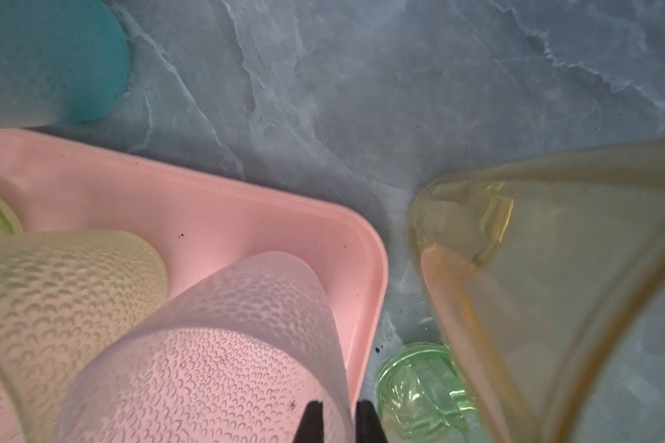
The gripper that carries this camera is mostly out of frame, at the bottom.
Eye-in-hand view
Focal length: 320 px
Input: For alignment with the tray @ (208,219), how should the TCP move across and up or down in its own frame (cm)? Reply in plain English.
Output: To line the gripper up with the tray @ (208,219) in its own frame, it should move 7.4cm to the left and 2.1cm up.
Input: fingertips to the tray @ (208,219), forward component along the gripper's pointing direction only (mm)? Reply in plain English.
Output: Ignoring sideways offset, the tray @ (208,219) is ahead of the fingertips along the gripper's pointing direction by 91mm.
